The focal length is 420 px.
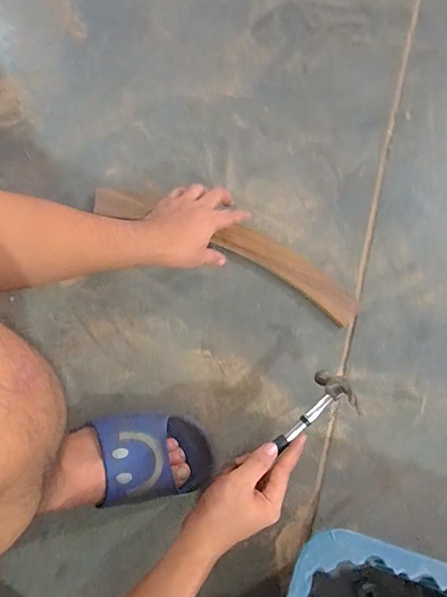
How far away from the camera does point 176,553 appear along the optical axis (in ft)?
1.380

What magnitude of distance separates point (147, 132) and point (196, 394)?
0.446m

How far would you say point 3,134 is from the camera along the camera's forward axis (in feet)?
2.331

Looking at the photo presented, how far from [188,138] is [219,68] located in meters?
0.143

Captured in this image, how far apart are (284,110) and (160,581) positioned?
2.290 ft

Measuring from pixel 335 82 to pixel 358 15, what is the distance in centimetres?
15.7

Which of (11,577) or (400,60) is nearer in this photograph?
(11,577)

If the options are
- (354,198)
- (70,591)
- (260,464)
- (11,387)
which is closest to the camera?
(11,387)

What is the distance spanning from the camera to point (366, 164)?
70.3 cm

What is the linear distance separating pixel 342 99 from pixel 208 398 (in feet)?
1.816

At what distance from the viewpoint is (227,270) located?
0.641 metres

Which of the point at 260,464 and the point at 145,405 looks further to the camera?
the point at 145,405

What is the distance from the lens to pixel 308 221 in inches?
26.55

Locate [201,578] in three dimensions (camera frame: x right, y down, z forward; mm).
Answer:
(-22, 281, 414)

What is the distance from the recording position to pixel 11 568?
53.3 centimetres

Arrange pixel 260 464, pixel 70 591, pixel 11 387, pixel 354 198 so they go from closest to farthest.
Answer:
pixel 11 387, pixel 260 464, pixel 70 591, pixel 354 198

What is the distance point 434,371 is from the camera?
62.4cm

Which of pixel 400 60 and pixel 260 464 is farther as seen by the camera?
pixel 400 60

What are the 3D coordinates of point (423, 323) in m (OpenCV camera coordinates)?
(0.301, 0.038, 0.641)

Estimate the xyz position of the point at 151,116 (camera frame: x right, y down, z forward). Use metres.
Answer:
(-0.125, -0.313, 0.721)

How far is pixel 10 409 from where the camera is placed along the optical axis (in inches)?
6.63

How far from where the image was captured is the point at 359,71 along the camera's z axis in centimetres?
74.4

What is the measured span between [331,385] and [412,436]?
0.175 meters
